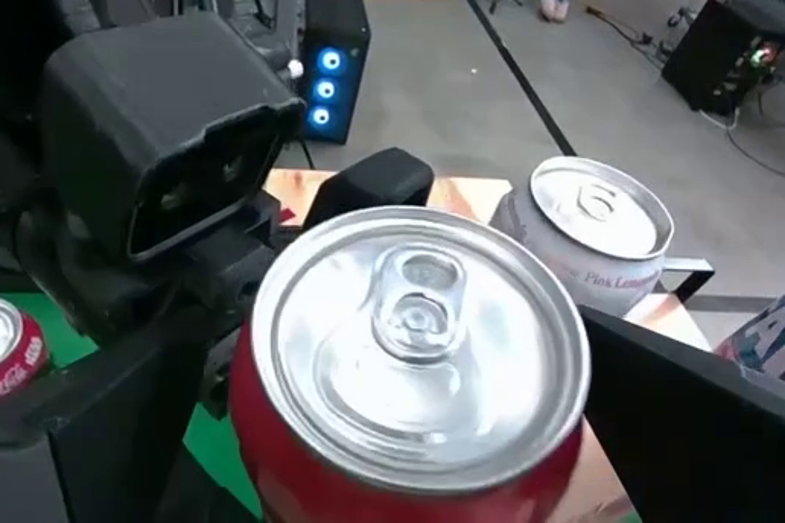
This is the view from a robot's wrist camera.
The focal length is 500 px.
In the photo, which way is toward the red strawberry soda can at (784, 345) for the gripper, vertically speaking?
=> down
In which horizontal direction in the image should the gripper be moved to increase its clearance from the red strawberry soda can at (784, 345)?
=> left
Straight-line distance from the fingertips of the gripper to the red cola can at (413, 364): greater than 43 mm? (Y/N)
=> N
